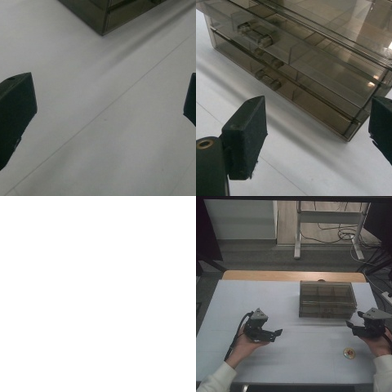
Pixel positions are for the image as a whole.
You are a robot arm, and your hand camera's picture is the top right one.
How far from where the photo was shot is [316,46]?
0.14 metres

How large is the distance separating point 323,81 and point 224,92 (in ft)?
0.42

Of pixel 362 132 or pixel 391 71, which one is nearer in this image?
pixel 391 71

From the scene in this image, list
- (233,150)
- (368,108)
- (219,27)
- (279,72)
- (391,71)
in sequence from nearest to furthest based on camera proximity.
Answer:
(233,150), (391,71), (368,108), (279,72), (219,27)

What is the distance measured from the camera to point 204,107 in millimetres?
207

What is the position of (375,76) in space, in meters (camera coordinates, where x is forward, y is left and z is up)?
(0.125, -0.059, 0.016)

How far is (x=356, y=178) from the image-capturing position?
6.76 inches

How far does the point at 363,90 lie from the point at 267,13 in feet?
0.36

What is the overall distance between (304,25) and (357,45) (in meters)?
0.05

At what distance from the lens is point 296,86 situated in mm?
197

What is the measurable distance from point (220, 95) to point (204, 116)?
0.103ft

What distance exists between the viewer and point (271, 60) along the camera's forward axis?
197mm

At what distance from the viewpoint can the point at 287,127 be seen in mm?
200

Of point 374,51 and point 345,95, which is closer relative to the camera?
point 374,51

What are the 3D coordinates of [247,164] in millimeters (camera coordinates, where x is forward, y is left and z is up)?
(73, 19, -27)

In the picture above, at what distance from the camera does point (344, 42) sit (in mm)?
131

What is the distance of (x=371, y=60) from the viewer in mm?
123

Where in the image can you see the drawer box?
[308,52]
